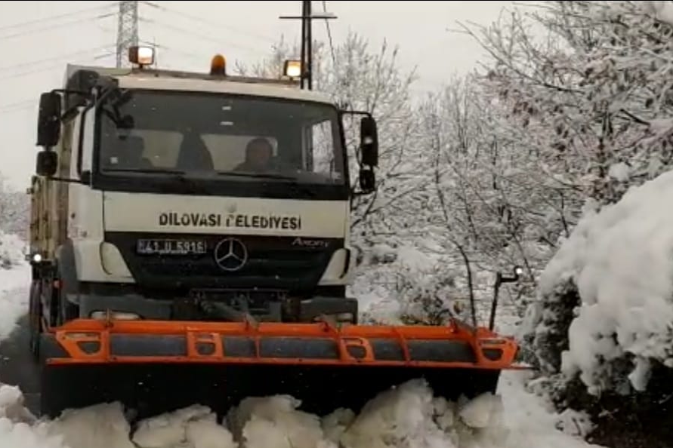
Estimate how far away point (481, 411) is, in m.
5.80
